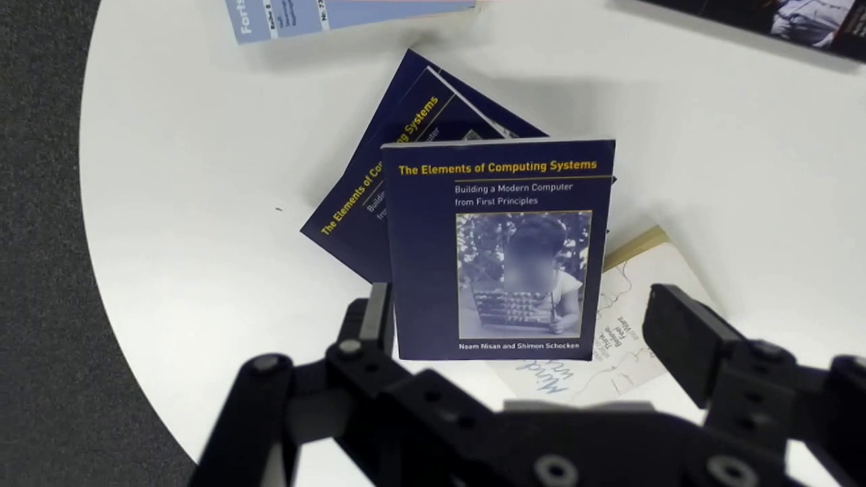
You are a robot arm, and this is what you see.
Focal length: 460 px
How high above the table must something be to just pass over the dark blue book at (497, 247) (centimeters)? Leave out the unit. 5.5
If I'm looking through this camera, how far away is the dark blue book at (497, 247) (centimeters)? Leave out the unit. 43.4
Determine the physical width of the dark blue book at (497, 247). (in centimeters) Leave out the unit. 19.9
